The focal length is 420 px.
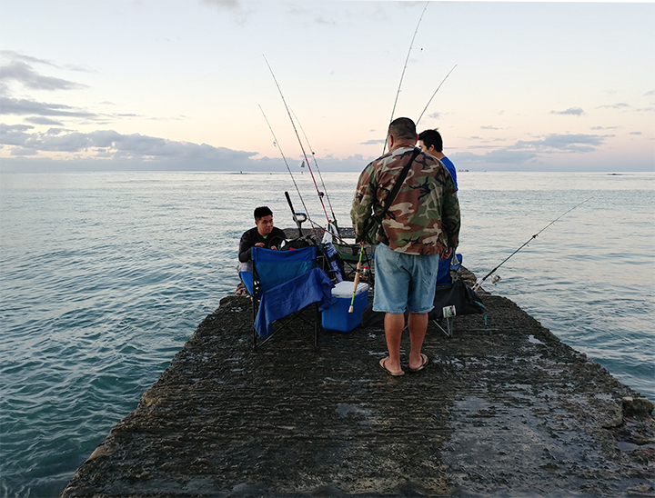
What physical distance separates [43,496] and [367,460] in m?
2.60

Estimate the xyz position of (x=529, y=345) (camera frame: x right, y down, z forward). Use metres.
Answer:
(2.04, 0.98, 4.20)

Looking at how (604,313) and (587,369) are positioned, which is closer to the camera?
(587,369)

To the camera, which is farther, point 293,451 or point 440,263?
point 440,263

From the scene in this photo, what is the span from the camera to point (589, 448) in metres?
2.59

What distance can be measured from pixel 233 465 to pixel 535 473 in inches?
68.7

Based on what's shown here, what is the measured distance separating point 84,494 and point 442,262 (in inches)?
134

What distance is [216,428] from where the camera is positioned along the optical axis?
2.86 m

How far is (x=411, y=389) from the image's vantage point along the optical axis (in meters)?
3.33

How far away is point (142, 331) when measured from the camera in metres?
6.59

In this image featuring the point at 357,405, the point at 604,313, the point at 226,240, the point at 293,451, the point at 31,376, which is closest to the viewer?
the point at 293,451

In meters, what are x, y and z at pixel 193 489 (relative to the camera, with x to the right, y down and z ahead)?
(-0.74, 1.32, 2.28)

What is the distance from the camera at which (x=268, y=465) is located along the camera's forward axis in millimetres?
2461

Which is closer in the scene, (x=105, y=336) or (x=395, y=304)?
(x=395, y=304)

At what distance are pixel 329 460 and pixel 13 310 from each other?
769cm

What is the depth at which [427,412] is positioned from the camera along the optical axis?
9.86ft

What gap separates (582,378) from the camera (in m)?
3.47

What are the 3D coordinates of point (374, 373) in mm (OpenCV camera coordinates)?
(404, 1078, 3590)

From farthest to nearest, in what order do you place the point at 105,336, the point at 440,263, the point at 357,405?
the point at 105,336 > the point at 440,263 > the point at 357,405

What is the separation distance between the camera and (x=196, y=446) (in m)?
2.66

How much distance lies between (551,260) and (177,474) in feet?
41.3

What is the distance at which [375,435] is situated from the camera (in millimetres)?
2729

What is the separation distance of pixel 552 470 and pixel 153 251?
13.4 meters
